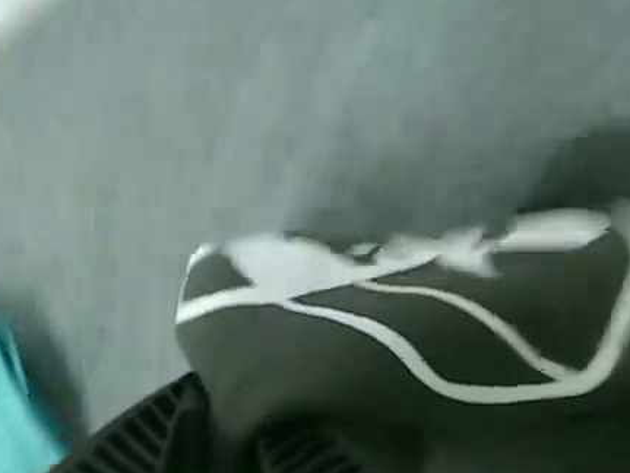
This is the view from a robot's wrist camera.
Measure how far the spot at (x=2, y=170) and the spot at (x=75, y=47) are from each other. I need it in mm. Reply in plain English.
The Euclidean distance from the spot at (x=2, y=170) to the spot at (x=75, y=47) measures 54 millimeters.
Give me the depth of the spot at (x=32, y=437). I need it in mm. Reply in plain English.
The spot at (x=32, y=437) has a depth from the camera of 223 millimeters.
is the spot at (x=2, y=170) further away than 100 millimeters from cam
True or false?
true
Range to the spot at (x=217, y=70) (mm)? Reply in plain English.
The spot at (x=217, y=70) sits 228 millimeters from the camera.
